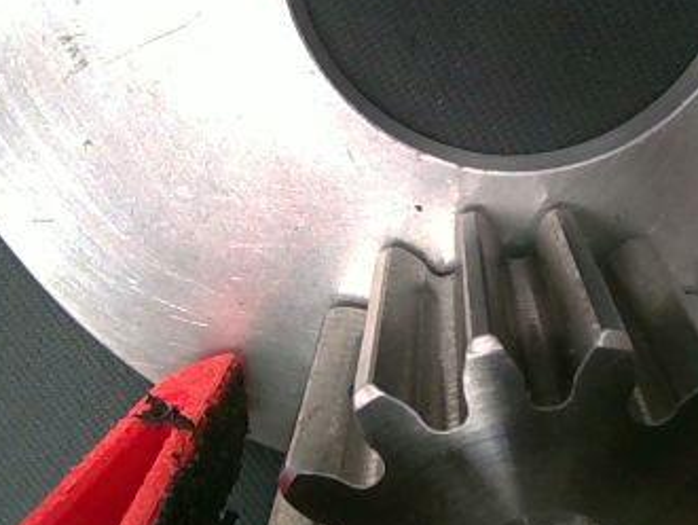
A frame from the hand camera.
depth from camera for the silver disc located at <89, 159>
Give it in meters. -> Approximately 0.095 meters.
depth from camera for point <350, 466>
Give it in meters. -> Approximately 0.078 meters.
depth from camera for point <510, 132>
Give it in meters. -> Approximately 0.093 meters.
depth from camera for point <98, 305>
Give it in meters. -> Approximately 0.103 meters.
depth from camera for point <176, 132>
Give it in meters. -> Approximately 0.093 meters.
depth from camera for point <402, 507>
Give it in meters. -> Approximately 0.078 meters.
